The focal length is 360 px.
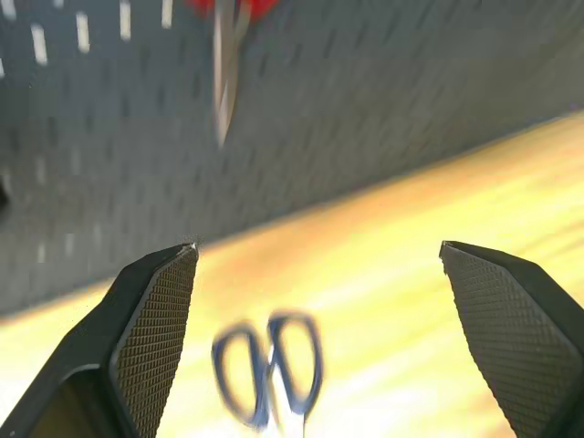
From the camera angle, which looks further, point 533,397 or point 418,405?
point 418,405

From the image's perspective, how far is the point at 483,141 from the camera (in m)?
0.360

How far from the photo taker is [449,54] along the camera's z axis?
0.268m

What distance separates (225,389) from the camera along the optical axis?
25.8cm

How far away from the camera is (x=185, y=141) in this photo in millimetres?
254

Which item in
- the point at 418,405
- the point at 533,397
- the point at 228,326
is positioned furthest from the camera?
the point at 228,326

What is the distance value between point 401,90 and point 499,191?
13.3 centimetres

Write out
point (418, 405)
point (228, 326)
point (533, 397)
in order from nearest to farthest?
point (533, 397) < point (418, 405) < point (228, 326)

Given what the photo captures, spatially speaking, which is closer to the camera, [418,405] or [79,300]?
[418,405]

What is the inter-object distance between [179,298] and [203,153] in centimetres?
19.9

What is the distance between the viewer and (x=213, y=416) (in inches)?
9.77

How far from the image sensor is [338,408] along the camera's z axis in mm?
237

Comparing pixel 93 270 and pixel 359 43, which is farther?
pixel 93 270

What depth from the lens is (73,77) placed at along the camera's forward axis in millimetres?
189

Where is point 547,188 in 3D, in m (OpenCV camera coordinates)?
(0.230, -0.030, 0.318)

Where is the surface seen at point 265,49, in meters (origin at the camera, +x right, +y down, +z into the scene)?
(-0.016, -0.105, 0.217)

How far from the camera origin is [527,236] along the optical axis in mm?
291

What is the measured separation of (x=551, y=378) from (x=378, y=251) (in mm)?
242

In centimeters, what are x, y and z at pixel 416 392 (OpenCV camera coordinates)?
(8.2, 11.3, 23.4)

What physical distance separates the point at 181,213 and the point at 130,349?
264mm

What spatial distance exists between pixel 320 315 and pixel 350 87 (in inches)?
6.84

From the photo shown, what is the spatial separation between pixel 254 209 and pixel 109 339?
275 mm

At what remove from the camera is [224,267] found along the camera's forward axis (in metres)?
0.313
